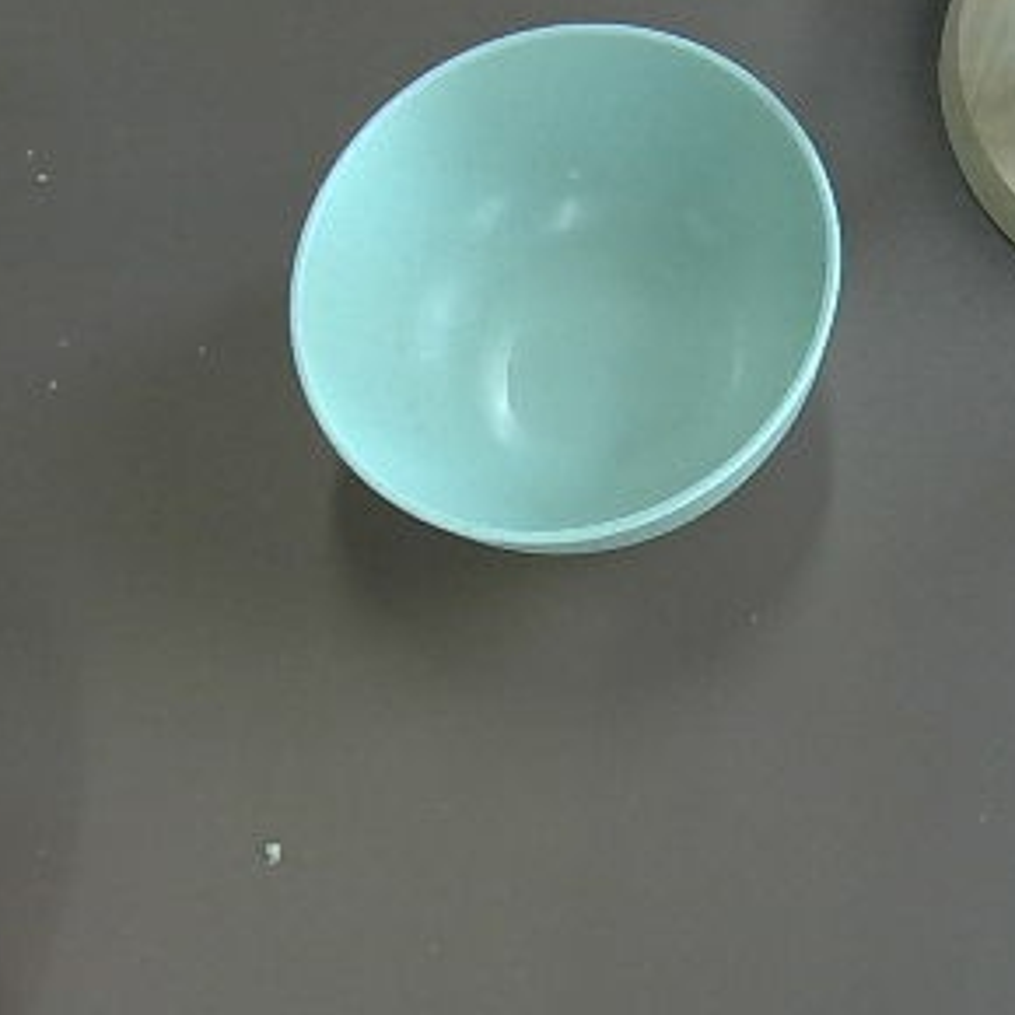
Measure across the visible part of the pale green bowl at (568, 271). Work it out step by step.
Real size ≈ 13.2 cm
Edge pixels: (447, 526), (688, 44)
Size in pixels = √((688 − 447)² + (526 − 44)²) = 539 px
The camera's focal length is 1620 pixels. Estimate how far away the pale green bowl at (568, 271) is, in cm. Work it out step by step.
Depth = focal length × real size / size in pixels = 1620 × 13.2 / 539 = 39.7 cm
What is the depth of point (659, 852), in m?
0.410
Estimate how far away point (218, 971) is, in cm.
42.3
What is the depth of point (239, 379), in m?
0.461
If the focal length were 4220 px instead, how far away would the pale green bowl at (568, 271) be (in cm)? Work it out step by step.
Depth = focal length × real size / size in pixels = 4220 × 13.2 / 539 = 103.3 cm
